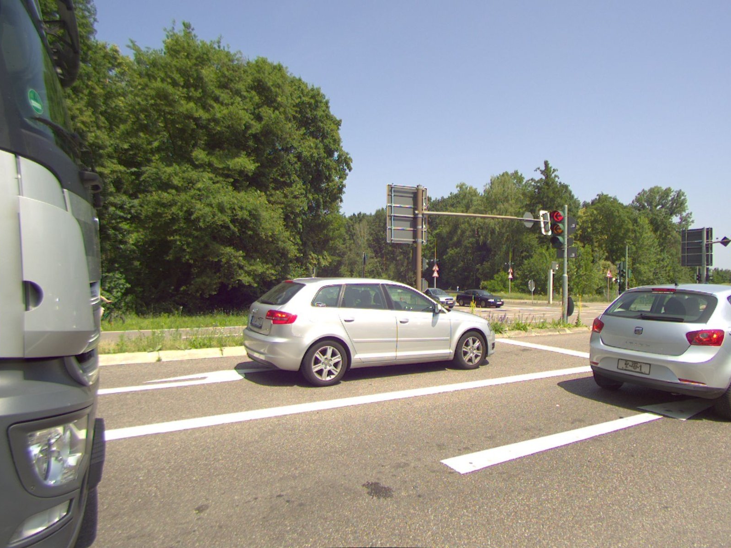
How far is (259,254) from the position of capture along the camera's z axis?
25795 mm

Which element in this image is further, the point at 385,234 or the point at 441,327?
the point at 385,234

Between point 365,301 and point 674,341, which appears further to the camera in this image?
point 365,301

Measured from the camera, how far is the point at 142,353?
7.43m

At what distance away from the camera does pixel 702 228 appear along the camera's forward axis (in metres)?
37.1

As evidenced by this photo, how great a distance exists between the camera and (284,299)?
19.3ft

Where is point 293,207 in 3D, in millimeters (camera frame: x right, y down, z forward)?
(-4370, -3849, 27334)

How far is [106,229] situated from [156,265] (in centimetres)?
297

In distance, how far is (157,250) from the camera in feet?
82.7

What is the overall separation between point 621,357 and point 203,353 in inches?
250

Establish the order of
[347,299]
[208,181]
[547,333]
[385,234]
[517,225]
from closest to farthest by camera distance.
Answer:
[347,299] < [547,333] < [208,181] < [385,234] < [517,225]

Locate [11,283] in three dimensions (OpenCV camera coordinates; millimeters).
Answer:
(-1207, 32, 1574)

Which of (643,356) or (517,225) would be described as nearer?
(643,356)

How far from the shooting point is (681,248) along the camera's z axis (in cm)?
3860

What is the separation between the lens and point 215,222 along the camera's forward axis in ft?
73.3

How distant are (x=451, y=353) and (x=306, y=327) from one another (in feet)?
8.41

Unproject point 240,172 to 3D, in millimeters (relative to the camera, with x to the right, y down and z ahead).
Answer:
(-7288, -5703, 26548)

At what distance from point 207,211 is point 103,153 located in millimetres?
5002

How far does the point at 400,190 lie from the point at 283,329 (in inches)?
737

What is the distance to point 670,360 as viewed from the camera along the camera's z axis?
4781 mm

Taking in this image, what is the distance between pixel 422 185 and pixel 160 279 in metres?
14.6

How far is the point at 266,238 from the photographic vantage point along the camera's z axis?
977 inches

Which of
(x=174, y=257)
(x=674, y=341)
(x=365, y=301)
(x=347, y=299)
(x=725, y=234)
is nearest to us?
(x=674, y=341)
